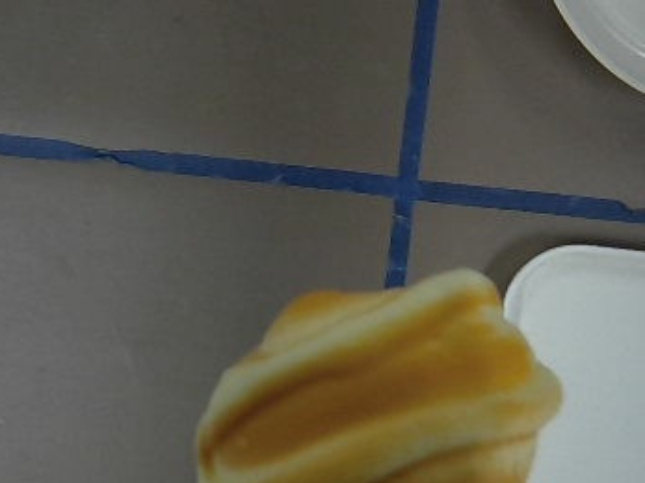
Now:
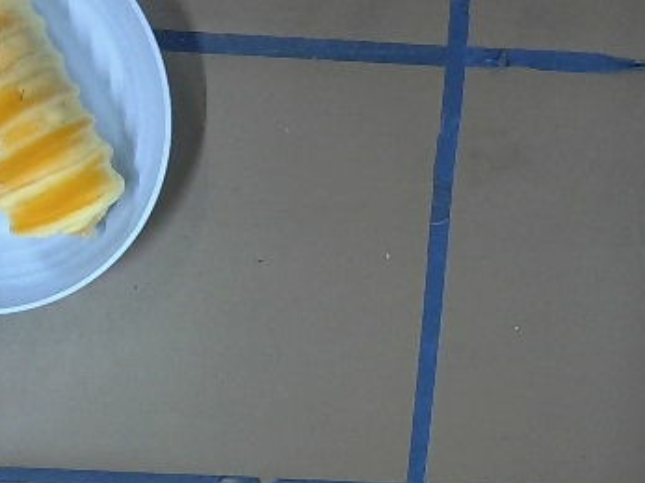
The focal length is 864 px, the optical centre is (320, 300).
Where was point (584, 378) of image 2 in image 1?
[80, 476]
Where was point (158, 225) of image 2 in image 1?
out of view
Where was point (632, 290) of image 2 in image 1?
[122, 388]
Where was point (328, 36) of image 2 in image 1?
out of view
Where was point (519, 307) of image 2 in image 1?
[3, 399]
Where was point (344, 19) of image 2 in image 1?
out of view
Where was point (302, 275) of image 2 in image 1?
out of view
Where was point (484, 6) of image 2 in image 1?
out of view
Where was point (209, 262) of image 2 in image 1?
out of view
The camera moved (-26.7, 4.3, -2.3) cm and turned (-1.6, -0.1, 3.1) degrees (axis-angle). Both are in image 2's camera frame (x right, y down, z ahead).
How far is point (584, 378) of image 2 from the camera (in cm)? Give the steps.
In image 1: (80, 476)
Lens distortion: small
Corrected for the turn = (80, 476) rotated by (1.6, 0.1, -3.1) degrees = (92, 464)
Disparity in x = 92 − 584 = -492 px
Pixels from centre = 92 − 320 = -228 px
Depth = (focal length × move right − pixels from centre × move ahead) ÷ disparity = (864 × (-26.7) − (-228) × (-2.3)) ÷ (-492) = (-23068.8 − 524.4) ÷ (-492) = -23593.2 ÷ (-492) = 48.0 cm
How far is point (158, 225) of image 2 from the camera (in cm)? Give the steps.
In image 1: out of view, so can't triangulate
Depth by eye ≈ 45.6 cm
